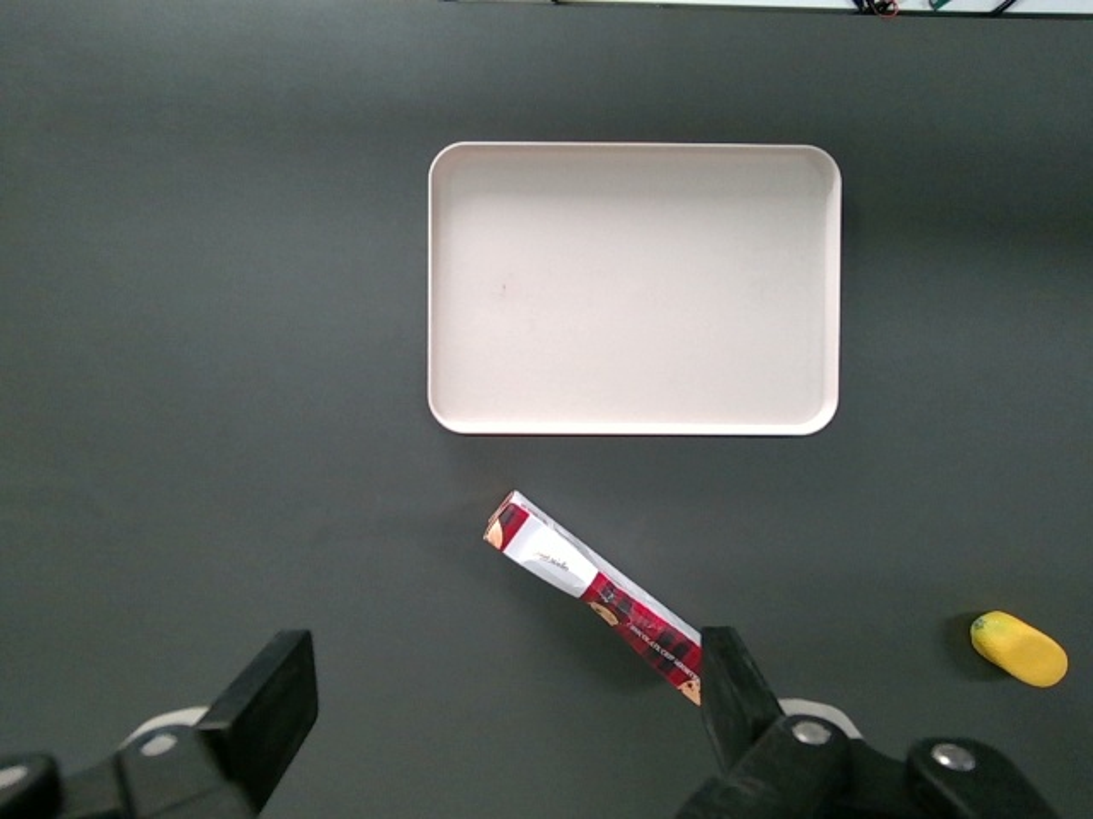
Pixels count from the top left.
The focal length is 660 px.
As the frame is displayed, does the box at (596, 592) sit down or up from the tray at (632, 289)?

Down.

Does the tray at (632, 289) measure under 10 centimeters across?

No.

